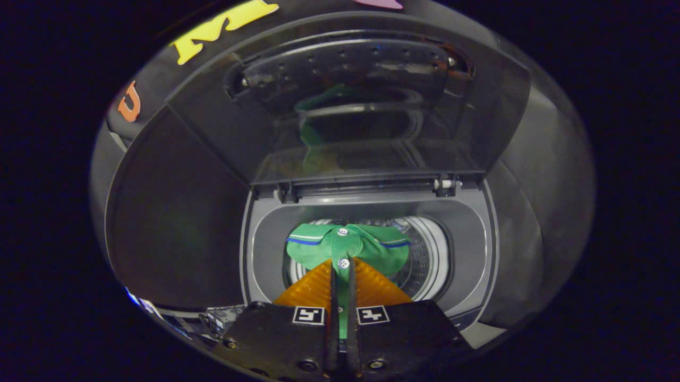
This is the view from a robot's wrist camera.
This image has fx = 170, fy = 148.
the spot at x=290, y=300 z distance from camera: 7.3 cm
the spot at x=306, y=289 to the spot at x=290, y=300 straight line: 1.4 cm
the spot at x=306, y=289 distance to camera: 8.5 cm
